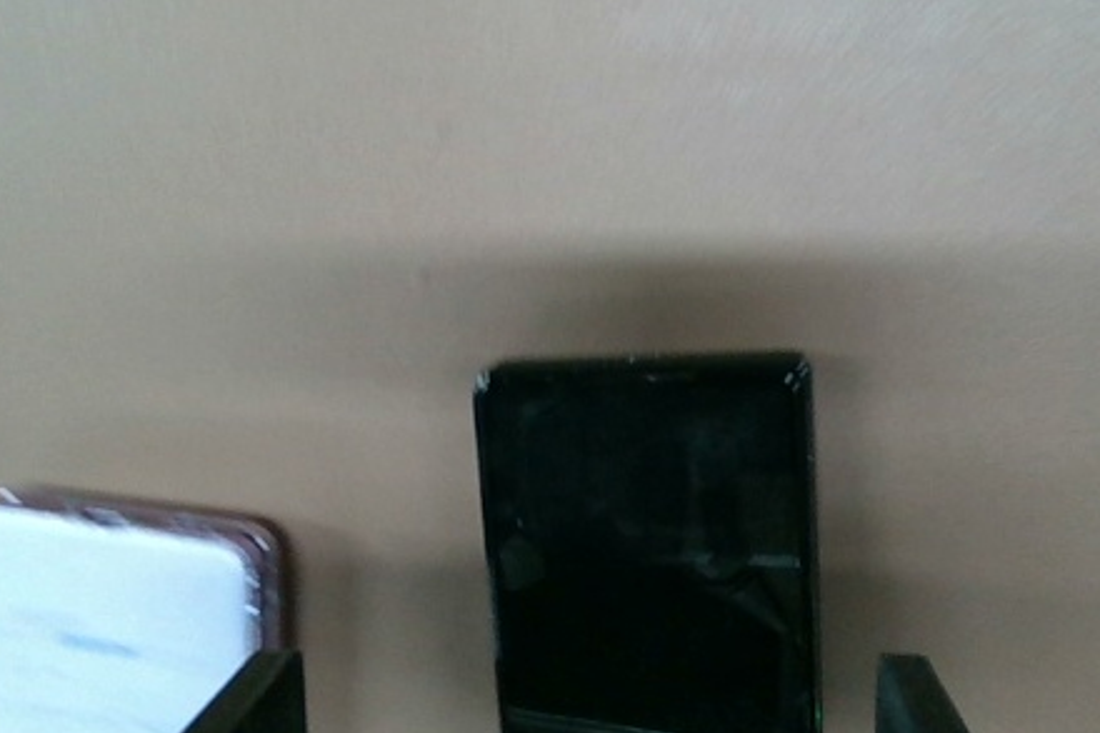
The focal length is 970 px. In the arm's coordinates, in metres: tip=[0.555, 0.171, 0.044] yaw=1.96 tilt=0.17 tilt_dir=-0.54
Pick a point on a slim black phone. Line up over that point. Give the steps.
Slim black phone: at (646, 614)
Where the gripper would land: (620, 593)
Error right in the picture ≈ 0.005 m
Error up in the picture ≈ -0.004 m
Picture right, in the arm's axes = (cos(yaw), sin(yaw)) = (cos(1.96), sin(1.96)) = (-0.379, 0.925)
Picture up, in the arm's axes = (-sin(yaw), cos(yaw)) = (-0.925, -0.379)
Move = error right * picture right + error up * picture up = 0.005 * (-0.379, 0.925) + (-0.004) * (-0.925, -0.379) = (0.002, 0.006) m
Target = tip + move = (0.555, 0.171) + (0.002, 0.006) = (0.557, 0.177) m
Distance to move = sqrt(0.002^2 + 0.006^2) = 0.006 m
Already lined up (within 0.02 m)? 0.006 < 0.02, so yes
